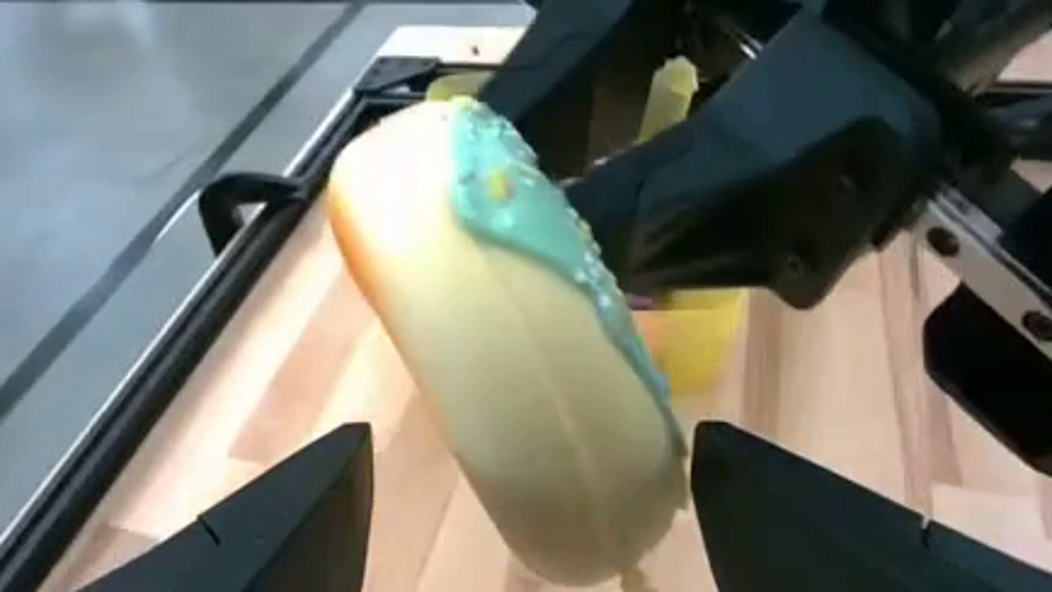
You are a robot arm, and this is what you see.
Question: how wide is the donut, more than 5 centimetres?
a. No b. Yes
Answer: a

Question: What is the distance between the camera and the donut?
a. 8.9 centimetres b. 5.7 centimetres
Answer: a

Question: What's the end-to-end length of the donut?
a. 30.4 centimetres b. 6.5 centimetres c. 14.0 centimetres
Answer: b

